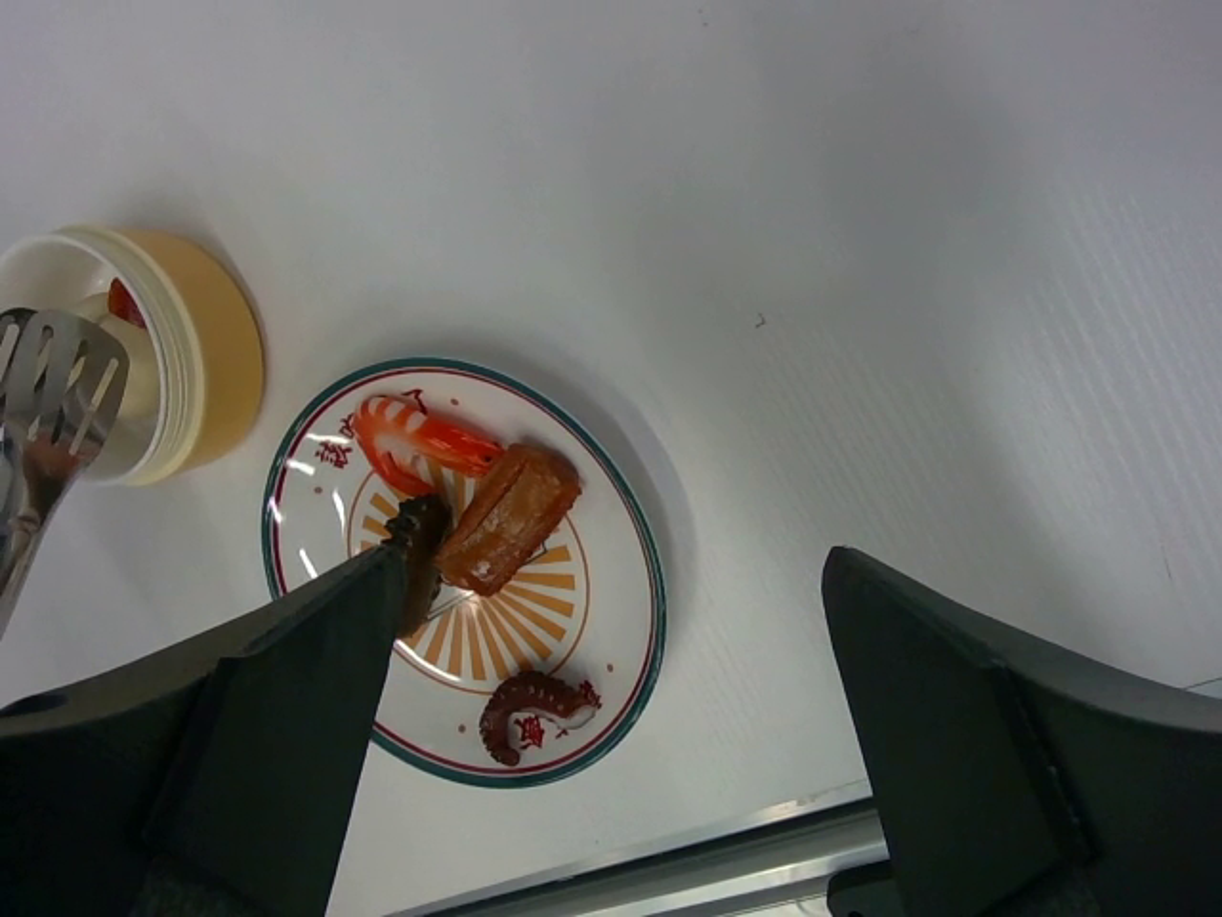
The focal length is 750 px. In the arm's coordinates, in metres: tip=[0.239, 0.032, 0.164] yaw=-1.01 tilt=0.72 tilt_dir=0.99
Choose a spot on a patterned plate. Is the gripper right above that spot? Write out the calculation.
Patterned plate: pixel (579, 616)
Where the gripper would land: (752, 430)
Gap right in the image ≈ -0.072 m
Gap up in the image ≈ -0.086 m
Image right, in the arm's axes = (cos(yaw), sin(yaw)) = (cos(-1.01), sin(-1.01)) = (0.532, -0.847)
Image up, in the arm's axes = (-sin(yaw), cos(yaw)) = (0.847, 0.532)
Move = gap right × image right + gap up × image up = -0.072 × (0.532, -0.847) + (-0.086) × (0.847, 0.532) = (-0.111, 0.015) m
Goal = tip + move = (0.239, 0.032) + (-0.111, 0.015) = (0.128, 0.047) m
Distance to move = √((-0.111)² + 0.015²) = 0.112 m
Lined up (within 0.02 m)? 0.112 ≥ 0.02, so no
